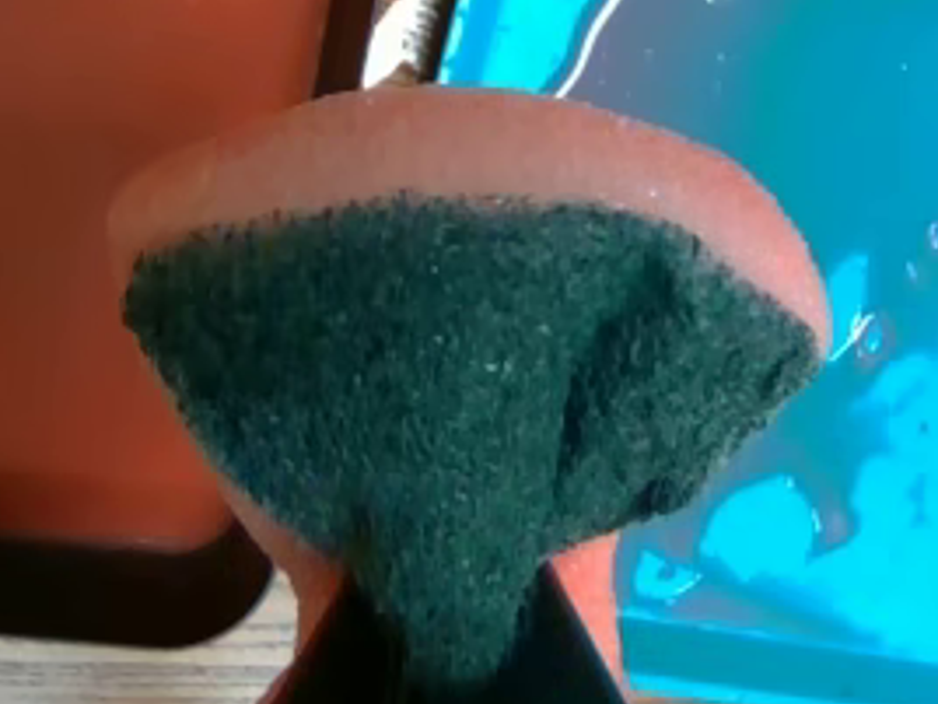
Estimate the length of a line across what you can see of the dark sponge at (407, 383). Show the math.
Actual size ≈ 3.1 cm
Edge pixels: (273, 514), (590, 207)
Apparent size = √((590 - 273)² + (514 - 207)²) = 441 px
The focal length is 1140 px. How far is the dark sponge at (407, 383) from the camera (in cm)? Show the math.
Distance = focal length × actual size / apparent size = 1140 × 3.1 / 441 = 8.0 cm
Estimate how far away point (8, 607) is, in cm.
27.5
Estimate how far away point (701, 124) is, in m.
0.32
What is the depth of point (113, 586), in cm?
29.4
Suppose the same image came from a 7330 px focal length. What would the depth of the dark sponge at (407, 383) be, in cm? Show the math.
Distance = focal length × actual size / apparent size = 7330 × 3.1 / 441 = 51.5 cm
